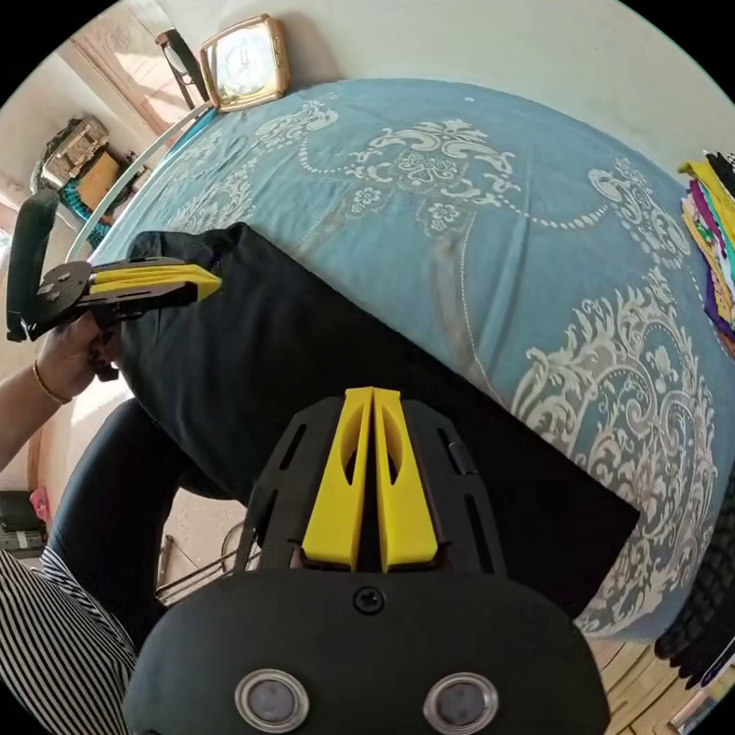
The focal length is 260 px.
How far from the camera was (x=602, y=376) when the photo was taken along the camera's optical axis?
243 mm

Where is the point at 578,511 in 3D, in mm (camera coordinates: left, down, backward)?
(-231, 147, -198)

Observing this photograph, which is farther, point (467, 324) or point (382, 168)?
point (382, 168)

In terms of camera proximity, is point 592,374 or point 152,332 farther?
point 152,332

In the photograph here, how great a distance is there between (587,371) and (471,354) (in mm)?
152

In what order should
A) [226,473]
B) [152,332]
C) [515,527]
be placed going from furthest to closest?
[152,332]
[226,473]
[515,527]

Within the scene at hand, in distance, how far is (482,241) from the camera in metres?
0.33

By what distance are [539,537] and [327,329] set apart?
1.105 feet

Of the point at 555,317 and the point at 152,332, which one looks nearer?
the point at 555,317

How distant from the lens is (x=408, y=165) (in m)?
0.40

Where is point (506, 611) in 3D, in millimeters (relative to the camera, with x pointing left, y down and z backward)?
(-30, 50, -34)

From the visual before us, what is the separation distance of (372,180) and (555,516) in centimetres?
55.6

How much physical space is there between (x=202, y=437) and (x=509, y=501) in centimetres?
37.8

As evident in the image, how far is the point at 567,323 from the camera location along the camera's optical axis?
0.27 m

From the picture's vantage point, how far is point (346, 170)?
42.6 cm

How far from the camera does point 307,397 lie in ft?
0.95

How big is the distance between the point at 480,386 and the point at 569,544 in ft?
0.69

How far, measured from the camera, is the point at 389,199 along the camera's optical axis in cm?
38.0

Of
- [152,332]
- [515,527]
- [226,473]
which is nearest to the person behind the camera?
[515,527]

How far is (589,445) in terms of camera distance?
0.736 feet

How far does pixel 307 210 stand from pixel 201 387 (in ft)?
1.09

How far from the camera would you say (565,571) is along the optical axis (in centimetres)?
17.8

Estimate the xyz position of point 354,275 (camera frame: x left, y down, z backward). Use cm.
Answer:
(1.8, -12.3, -34.3)
